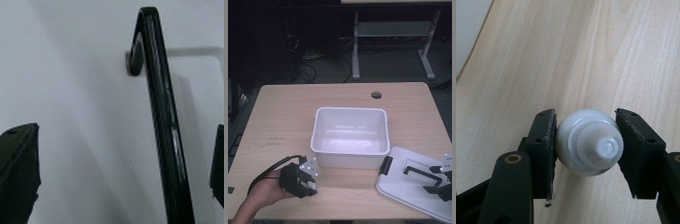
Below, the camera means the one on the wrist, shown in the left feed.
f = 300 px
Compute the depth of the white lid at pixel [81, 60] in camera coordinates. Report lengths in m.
0.168 m
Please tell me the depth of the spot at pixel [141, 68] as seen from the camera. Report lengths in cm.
16.4 cm
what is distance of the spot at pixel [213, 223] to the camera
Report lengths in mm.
144 mm
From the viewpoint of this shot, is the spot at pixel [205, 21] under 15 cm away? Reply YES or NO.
NO
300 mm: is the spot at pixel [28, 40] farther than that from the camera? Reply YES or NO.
NO
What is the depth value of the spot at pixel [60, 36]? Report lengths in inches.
6.8 in
